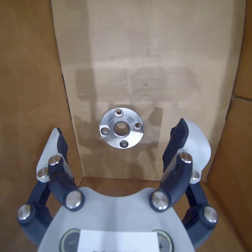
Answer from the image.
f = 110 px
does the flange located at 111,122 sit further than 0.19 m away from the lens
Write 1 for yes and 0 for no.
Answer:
0
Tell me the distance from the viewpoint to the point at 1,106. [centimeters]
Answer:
~7.4 cm
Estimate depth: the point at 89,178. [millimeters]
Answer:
~206 mm
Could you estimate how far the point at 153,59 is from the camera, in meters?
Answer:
~0.128 m
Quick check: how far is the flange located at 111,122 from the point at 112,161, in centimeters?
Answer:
~8.0 cm
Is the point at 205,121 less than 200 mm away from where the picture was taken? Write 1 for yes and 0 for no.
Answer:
1
